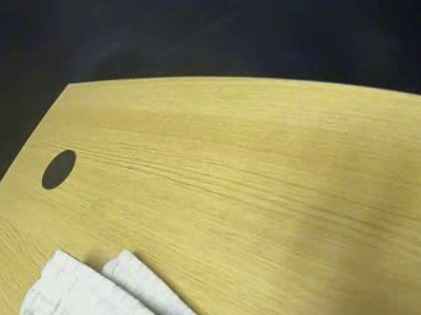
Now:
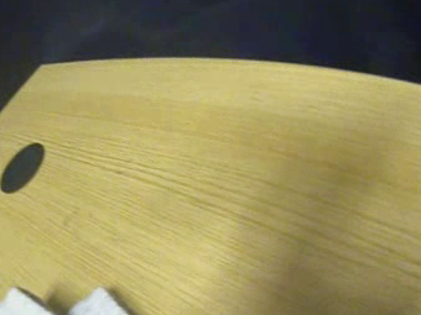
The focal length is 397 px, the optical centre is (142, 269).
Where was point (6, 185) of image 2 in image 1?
[47, 183]
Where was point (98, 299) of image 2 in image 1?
[124, 257]
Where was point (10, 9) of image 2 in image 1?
[39, 38]
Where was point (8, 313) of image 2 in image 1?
[53, 267]
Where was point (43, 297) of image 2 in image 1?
[81, 259]
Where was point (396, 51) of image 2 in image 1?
[381, 49]
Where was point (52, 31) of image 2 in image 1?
[74, 55]
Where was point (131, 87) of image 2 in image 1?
[143, 101]
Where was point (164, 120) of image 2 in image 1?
[166, 127]
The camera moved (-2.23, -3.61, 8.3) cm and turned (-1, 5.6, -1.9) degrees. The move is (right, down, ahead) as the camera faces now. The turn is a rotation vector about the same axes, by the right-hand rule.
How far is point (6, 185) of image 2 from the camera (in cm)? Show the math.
Same point in image 1: (47, 183)
Lens distortion: too large to triangulate
Estimated depth ≈ 35.1 cm
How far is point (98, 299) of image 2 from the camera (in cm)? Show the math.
Same point in image 1: (124, 257)
Lens distortion: too large to triangulate
Estimated depth ≈ 20.3 cm
